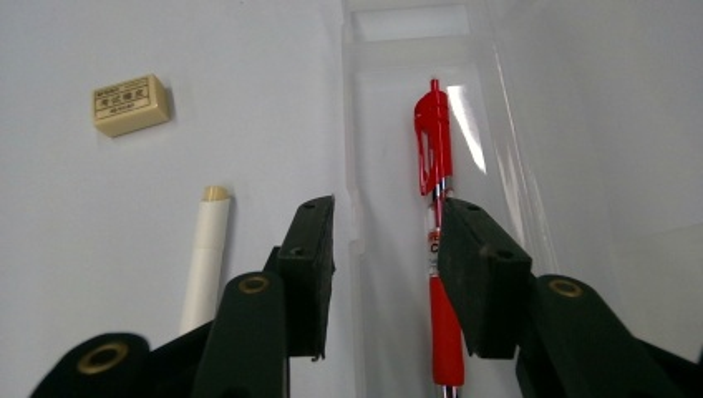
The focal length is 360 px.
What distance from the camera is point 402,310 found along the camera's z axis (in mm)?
147

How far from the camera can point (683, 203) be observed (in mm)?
154

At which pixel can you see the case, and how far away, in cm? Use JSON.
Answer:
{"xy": [499, 125], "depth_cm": 17.2}

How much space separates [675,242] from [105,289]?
0.245 meters

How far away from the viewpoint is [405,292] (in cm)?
14.9

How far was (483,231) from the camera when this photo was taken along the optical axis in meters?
0.079

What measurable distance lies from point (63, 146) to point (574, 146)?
0.254 meters

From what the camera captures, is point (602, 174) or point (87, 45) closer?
point (602, 174)

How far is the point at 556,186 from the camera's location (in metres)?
0.160

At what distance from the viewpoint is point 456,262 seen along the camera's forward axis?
3.39 inches

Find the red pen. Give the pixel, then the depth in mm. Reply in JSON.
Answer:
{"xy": [435, 135], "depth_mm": 162}

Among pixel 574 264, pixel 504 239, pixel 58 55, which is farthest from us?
pixel 58 55

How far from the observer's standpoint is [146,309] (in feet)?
0.508

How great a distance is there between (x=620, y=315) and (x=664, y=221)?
46mm

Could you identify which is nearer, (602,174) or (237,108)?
(602,174)

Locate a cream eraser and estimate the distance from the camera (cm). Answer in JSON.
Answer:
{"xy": [130, 103], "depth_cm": 17.7}

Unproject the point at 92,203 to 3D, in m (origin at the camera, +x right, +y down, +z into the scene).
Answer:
(-0.126, 0.002, 0.174)

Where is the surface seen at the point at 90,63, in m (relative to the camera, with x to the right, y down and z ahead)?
(-0.148, -0.077, 0.204)

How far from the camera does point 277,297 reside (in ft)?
0.213

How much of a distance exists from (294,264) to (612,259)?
0.466ft

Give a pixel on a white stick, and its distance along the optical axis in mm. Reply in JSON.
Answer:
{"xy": [206, 249], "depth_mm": 152}
